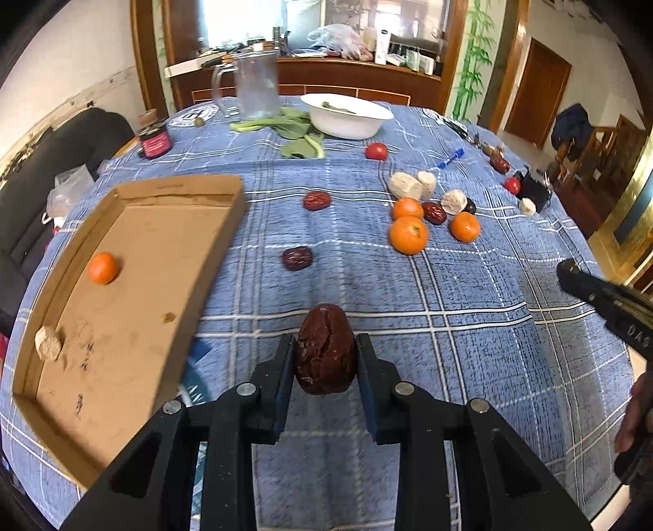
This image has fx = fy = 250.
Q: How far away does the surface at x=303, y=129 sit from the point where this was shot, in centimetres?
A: 34.8
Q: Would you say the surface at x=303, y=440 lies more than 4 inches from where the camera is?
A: Yep.
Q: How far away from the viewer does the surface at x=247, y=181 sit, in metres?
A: 0.284
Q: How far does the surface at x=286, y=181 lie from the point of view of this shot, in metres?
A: 0.286
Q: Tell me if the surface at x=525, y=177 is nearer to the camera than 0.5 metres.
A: Yep.
